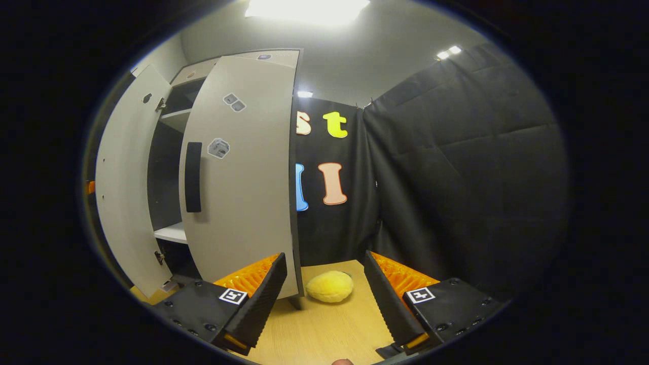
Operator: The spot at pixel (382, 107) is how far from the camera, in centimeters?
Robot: 98.8 cm
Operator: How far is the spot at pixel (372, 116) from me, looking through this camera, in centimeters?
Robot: 111.3 cm
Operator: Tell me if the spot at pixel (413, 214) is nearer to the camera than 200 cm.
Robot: Yes
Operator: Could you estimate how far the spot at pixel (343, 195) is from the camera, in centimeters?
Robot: 104.8 cm
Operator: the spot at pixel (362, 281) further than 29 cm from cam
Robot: Yes
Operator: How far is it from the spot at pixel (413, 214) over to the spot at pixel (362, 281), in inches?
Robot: 19.9 in
